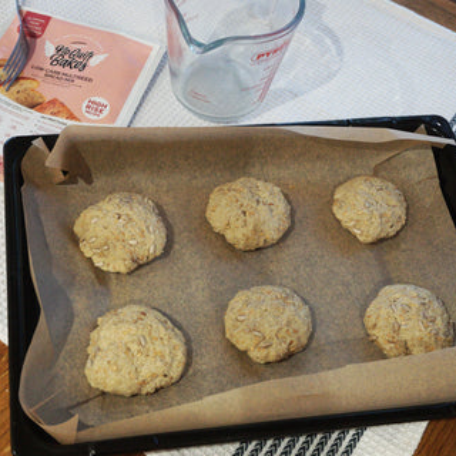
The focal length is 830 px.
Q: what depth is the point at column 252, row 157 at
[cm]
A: 69.7 cm from the camera.
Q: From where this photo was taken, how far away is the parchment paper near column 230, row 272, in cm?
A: 67.3 cm or so.
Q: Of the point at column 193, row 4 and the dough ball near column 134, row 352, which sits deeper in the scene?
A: Looks like the point at column 193, row 4.
